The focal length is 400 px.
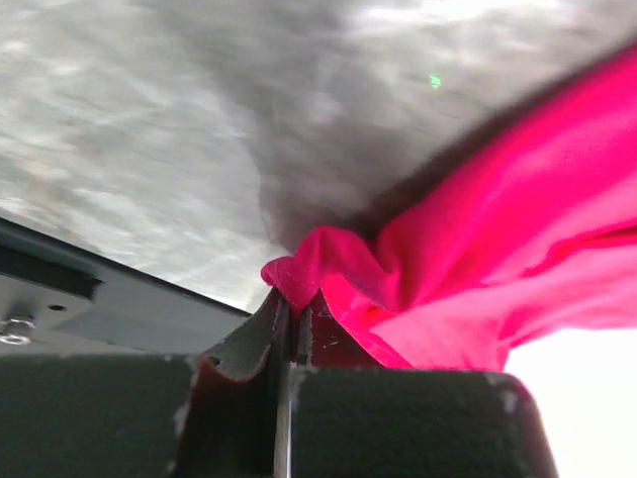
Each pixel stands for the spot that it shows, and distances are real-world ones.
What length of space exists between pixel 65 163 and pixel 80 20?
0.04 metres

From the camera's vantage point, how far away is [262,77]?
0.09 metres

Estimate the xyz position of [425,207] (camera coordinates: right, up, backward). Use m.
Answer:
(0.037, 0.011, -0.138)

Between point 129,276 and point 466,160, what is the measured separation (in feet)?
0.45

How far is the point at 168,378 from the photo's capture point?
3.3 cm

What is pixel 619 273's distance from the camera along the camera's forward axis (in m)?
0.18

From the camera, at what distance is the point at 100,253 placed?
0.15 m

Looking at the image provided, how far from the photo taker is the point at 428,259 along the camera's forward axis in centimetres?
14.3

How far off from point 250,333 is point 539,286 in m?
0.15

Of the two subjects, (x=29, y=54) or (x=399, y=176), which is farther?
(x=399, y=176)

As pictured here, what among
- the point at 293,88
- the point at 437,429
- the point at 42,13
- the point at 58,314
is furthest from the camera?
the point at 58,314

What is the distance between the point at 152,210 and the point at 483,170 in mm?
107

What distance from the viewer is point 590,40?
0.308 ft

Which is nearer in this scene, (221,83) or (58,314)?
(221,83)

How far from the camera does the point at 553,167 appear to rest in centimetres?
12.3

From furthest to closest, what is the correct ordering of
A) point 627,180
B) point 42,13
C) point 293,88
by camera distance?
point 627,180, point 293,88, point 42,13

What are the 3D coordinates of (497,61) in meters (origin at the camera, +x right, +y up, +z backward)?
(0.044, 0.043, -0.096)

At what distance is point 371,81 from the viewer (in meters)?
0.10

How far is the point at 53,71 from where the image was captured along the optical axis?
3.34 inches

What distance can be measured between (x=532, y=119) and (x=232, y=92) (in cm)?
8.2

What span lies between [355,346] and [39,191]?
0.336ft

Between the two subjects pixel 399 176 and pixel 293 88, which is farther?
pixel 399 176

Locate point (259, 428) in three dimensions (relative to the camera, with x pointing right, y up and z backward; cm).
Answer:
(-0.9, -2.7, -5.6)
